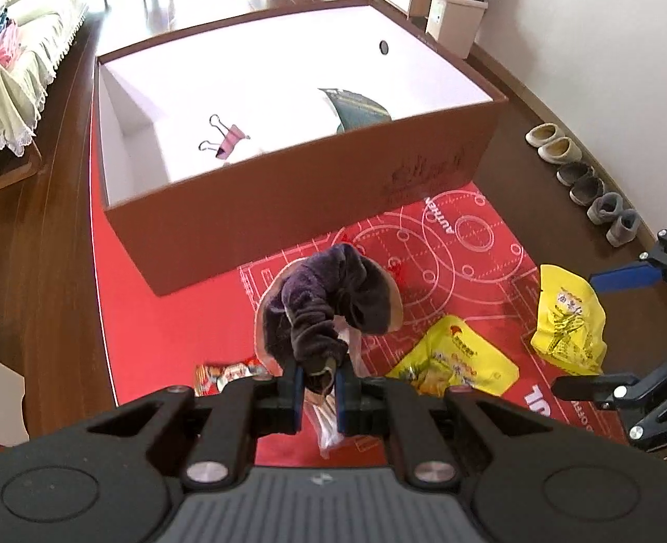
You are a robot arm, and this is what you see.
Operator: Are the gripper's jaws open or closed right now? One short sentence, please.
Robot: The gripper's jaws are nearly closed, pinched around something.
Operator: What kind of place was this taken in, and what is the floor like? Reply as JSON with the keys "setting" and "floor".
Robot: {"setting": "a room in a home", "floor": "dark brown wood-look flooring"}
Operator: From the camera's viewpoint, is the dark purple scrunchie near 329,294 closer in than the red mat near 147,310? Format: JSON
Robot: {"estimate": true}
Operator: Relative to the camera, is the pink binder clip near 230,138 farther off than the brown cardboard box near 308,206? Format: JSON
Robot: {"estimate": true}
Operator: What is the true 3D distance from the brown cardboard box near 308,206 to the red mat near 147,310, in cm? Format: JSON
Robot: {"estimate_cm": 16.2}
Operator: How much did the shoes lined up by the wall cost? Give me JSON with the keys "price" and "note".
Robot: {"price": null, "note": "The photo doesn't show what the shoes cost, so I can't tell."}
